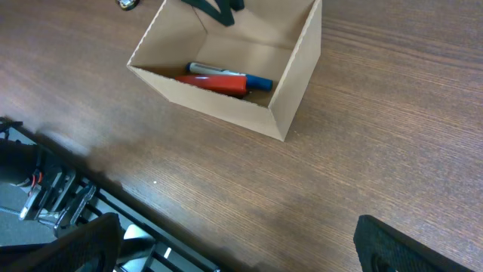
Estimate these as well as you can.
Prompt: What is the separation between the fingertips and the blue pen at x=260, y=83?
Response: About 10.4 inches.

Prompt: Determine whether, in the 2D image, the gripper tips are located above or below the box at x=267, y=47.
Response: Below.

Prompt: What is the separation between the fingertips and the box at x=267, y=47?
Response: About 12.6 inches.

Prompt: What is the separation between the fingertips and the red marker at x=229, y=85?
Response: About 9.9 inches.

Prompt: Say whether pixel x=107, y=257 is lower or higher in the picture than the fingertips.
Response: Lower.

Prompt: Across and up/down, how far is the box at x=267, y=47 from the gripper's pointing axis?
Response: Right: 1.6 inches and up: 1.5 inches.

